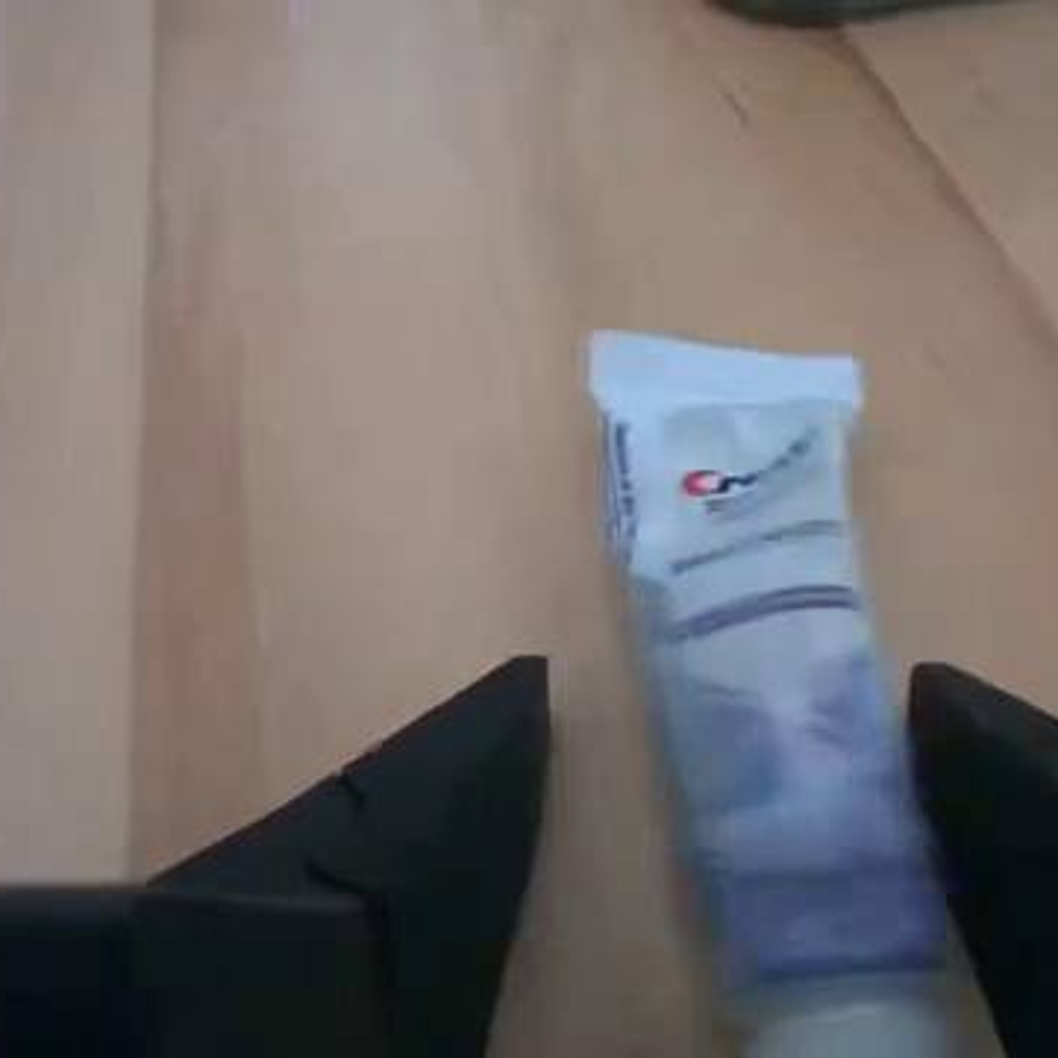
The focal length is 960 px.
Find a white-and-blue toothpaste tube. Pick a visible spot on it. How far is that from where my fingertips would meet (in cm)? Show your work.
Where the fingertips would meet: pixel (751, 698), depth ≈ 10.9 cm
White-and-blue toothpaste tube: pixel (727, 421), depth ≈ 10.9 cm
Forward = object depth − fingertip depth = 10.9 − 10.9 = 0.0 cm
Right of the fingertips ≈ -0.3 cm
Down from the fingertips ≈ -3.2 cm
Total distance = √(forward² + right² + down²) = √(0.0² + (-0.3)² + (-3.2)²) = 3.2 cm
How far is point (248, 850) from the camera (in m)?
0.062
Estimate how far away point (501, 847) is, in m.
0.085
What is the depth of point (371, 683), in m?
0.107
